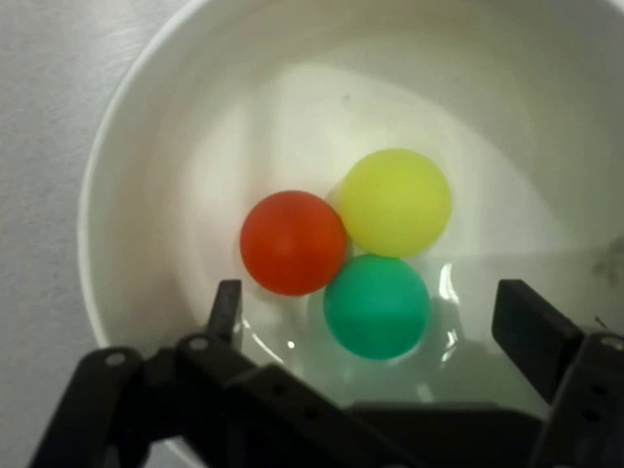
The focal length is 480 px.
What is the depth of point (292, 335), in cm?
20.4
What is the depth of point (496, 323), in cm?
15.8
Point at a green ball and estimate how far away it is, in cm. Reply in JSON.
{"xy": [377, 304], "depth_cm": 17.1}
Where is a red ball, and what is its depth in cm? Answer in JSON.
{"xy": [294, 239], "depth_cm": 16.8}
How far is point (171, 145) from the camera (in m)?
0.165
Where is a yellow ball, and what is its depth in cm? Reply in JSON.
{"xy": [394, 195], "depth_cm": 16.5}
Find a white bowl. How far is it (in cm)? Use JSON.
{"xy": [528, 90], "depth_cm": 16.1}
